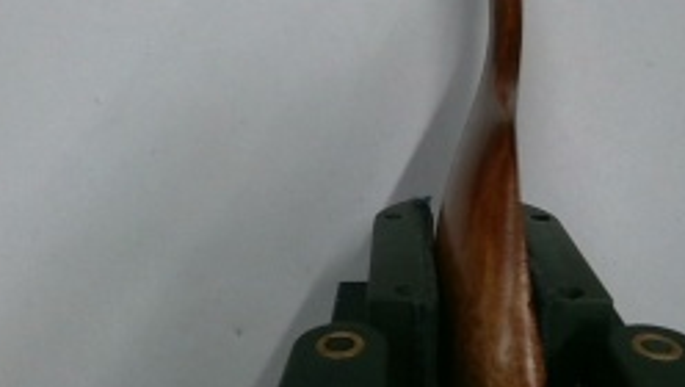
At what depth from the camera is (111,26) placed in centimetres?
13.9

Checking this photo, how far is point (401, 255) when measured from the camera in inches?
3.29

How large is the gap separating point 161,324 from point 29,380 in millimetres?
24

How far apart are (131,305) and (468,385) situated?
68mm

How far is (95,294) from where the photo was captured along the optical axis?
0.378 feet

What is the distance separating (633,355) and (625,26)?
0.302 ft

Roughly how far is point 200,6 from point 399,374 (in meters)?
0.099

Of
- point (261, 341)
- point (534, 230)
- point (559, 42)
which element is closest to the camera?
point (534, 230)

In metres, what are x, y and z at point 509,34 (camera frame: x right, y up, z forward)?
(0.029, 0.027, 0.100)

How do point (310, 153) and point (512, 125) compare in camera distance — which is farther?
point (310, 153)

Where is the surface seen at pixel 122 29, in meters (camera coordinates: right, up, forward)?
(-0.048, 0.036, 0.139)

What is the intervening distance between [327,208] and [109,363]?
0.048 metres

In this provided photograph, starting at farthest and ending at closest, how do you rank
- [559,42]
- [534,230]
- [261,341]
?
[559,42]
[261,341]
[534,230]

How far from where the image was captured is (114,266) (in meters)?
0.117

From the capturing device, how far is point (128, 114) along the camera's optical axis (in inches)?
5.12

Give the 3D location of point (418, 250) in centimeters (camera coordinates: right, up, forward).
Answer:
(1.1, -0.8, 8.5)

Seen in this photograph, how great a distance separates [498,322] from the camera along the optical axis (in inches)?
2.90

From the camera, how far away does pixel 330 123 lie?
12.6cm

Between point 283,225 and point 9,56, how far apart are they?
0.072m

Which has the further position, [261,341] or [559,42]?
[559,42]

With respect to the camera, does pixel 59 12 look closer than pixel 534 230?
No

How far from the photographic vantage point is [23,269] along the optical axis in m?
0.118

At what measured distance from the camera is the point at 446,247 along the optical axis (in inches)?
3.29
